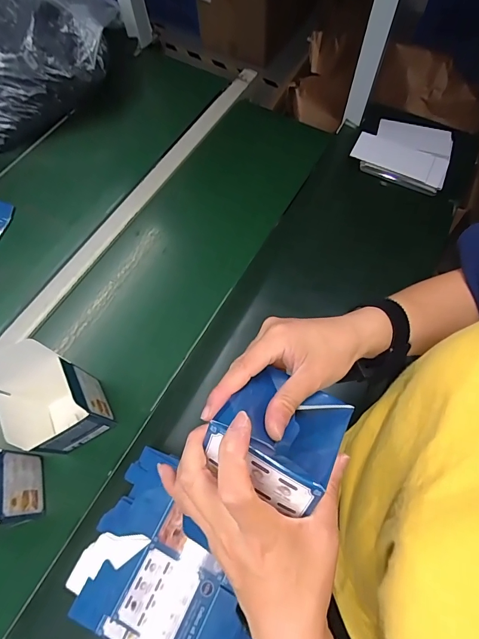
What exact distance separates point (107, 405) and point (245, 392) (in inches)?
14.06

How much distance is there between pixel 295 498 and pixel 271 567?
38 millimetres

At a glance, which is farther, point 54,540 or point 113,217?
point 113,217

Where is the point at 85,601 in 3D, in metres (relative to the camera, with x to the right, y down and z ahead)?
(-0.163, 0.304, 0.417)

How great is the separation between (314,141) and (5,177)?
0.630 m

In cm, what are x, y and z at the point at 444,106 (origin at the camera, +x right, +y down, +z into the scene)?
(56.5, -58.5, 93.2)

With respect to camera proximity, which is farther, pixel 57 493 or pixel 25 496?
pixel 57 493

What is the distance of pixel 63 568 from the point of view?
0.496 metres

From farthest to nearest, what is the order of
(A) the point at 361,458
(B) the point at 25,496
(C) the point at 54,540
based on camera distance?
1. (C) the point at 54,540
2. (B) the point at 25,496
3. (A) the point at 361,458

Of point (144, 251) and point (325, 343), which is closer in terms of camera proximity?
point (325, 343)

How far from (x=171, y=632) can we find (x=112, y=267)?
1.707ft

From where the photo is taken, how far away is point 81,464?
55.3 cm

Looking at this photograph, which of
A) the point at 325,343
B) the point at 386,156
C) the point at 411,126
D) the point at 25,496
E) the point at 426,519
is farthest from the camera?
the point at 411,126

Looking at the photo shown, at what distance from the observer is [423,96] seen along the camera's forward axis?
940 mm

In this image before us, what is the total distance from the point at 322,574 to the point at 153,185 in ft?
2.229

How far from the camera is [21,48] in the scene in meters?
0.659

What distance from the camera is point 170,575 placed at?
41.9 centimetres

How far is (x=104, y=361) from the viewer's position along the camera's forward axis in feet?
1.955

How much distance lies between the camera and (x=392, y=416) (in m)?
0.282

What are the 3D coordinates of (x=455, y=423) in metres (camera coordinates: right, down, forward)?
(0.133, 0.063, 0.215)

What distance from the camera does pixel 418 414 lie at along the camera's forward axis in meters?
0.248

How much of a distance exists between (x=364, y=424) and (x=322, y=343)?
12.6cm
